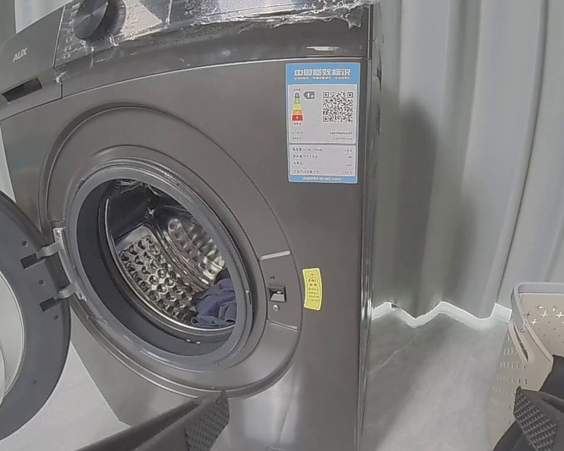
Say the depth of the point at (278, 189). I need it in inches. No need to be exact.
12 inches

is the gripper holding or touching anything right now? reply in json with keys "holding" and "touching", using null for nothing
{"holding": null, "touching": null}

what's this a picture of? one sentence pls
a dark grey front-loading washing machine with its round door open and some dark bluish cloth inside, seen from between two black gripper fingers.

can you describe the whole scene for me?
a dark grey front-loading washer stands with its door swung open to the left, showing a shiny metal interior with a bit of dark bluish fabric in it. it has a blue and white label with a qr code and a small yellow sticker on the front, and clear plastic film over the control panel. pale curtains hang behind it, a light-coloured basket with something black in it sits at the right edge, and black gripper fingertips poke in at the bottom.

